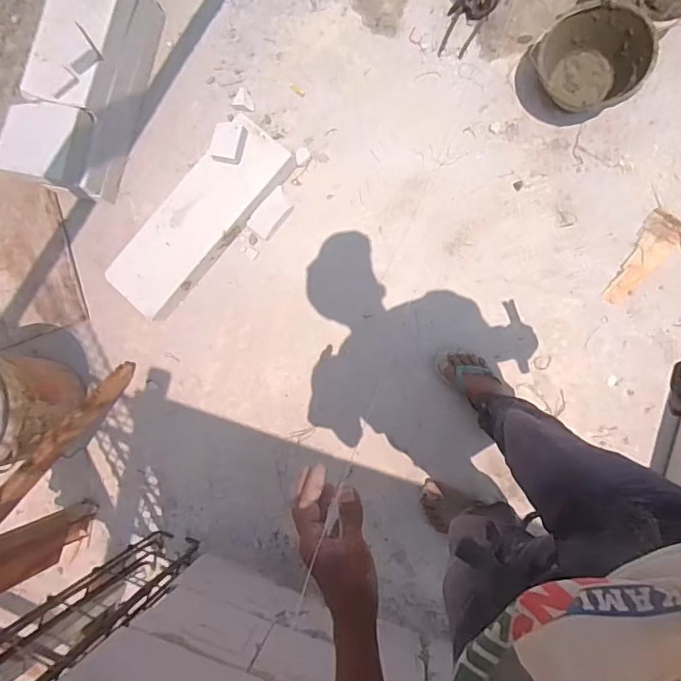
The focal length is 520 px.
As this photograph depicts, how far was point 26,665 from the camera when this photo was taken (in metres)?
0.954

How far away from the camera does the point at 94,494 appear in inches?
56.51

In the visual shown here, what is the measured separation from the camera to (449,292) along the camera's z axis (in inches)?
53.42

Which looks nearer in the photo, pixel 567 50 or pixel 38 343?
pixel 567 50

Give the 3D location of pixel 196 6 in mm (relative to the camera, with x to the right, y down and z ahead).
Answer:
(-408, -945, 1446)

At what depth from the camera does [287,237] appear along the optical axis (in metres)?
1.404

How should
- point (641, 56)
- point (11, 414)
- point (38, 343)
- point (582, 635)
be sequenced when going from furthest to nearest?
point (38, 343)
point (641, 56)
point (11, 414)
point (582, 635)

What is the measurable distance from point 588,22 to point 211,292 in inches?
44.49

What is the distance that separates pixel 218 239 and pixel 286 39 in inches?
23.94

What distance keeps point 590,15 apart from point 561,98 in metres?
0.183

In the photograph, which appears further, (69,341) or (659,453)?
(69,341)

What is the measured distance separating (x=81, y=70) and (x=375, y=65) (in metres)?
0.750

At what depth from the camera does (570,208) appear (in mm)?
1344

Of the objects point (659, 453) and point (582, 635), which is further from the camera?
point (659, 453)

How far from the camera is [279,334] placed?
1.396 meters

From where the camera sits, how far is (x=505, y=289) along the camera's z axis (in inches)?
53.03

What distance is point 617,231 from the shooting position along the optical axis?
132.7 cm

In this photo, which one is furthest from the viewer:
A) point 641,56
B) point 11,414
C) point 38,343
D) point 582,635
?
point 38,343

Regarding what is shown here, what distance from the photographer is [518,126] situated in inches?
53.89

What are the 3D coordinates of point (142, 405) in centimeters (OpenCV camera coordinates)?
(-54.2, 17.8, 141.7)

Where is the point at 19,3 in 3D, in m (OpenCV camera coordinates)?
(-0.937, -0.983, 1.487)

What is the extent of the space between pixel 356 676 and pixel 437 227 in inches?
43.31

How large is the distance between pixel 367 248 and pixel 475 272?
29.0 centimetres
